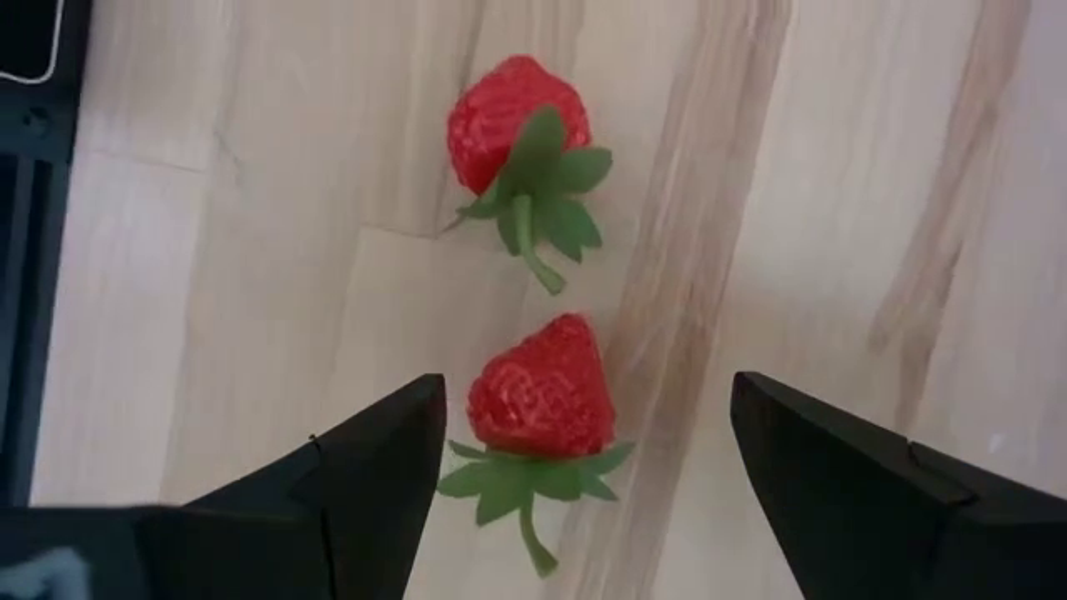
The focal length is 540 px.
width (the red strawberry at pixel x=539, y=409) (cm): 3.0
